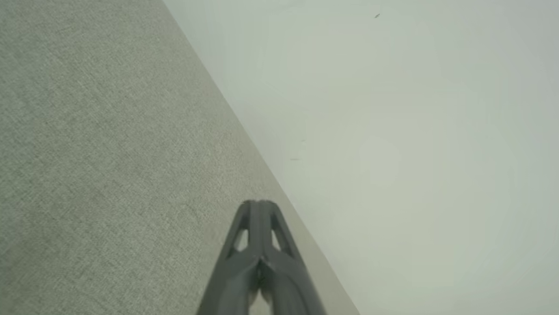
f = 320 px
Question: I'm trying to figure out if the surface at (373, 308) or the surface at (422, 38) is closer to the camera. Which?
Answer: The surface at (422, 38).

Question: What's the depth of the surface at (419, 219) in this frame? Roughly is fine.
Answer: 76 cm.

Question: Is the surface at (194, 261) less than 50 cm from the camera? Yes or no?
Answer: Yes.

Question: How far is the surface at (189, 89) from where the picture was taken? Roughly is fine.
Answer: 32 cm.

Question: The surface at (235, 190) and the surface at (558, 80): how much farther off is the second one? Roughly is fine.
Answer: 27 cm.

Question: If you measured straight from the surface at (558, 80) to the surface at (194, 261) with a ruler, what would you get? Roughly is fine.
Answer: 69 cm.

